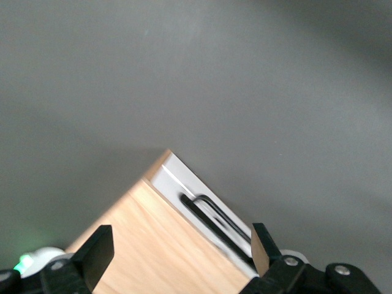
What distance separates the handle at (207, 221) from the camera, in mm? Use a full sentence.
As far as I can tell, the handle at (207, 221) is 408 mm from the camera.
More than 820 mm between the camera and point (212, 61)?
nope
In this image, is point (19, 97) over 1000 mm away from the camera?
nope
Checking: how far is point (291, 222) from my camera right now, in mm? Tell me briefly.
Looking through the camera, point (291, 222) is about 576 mm away.
